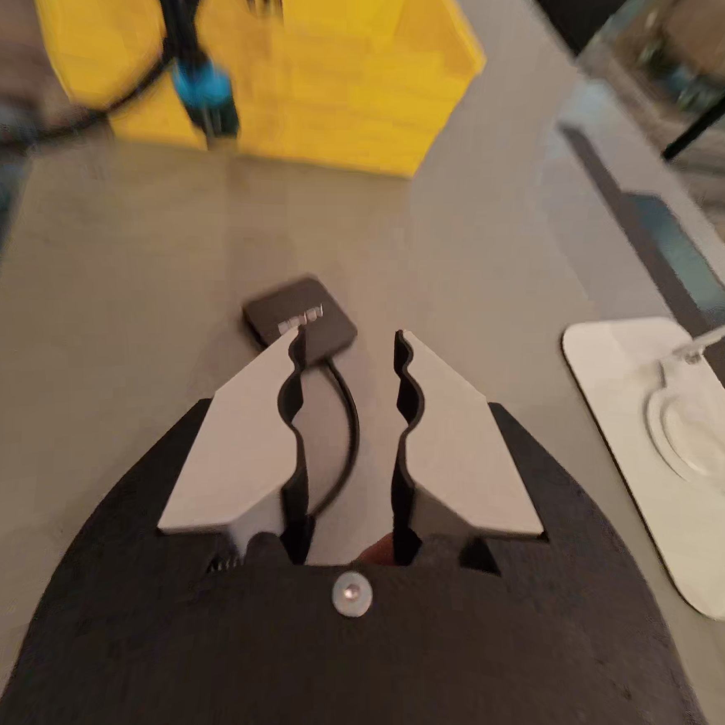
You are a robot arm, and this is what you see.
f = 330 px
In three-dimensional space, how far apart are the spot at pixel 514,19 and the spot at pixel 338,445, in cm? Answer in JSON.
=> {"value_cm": 85.2}
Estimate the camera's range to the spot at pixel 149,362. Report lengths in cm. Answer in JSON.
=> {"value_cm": 19.8}
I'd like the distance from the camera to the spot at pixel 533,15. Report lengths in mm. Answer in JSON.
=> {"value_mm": 669}
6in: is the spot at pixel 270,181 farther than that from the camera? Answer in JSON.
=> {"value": true}
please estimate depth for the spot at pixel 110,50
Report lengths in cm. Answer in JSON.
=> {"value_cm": 21.0}
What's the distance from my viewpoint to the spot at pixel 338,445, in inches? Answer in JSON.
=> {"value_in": 8.3}
